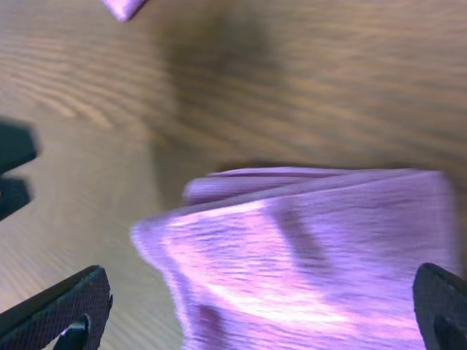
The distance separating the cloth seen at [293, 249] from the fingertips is 7.6 centimetres.
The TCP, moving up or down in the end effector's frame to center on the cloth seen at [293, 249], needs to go 3.5 centimetres down.
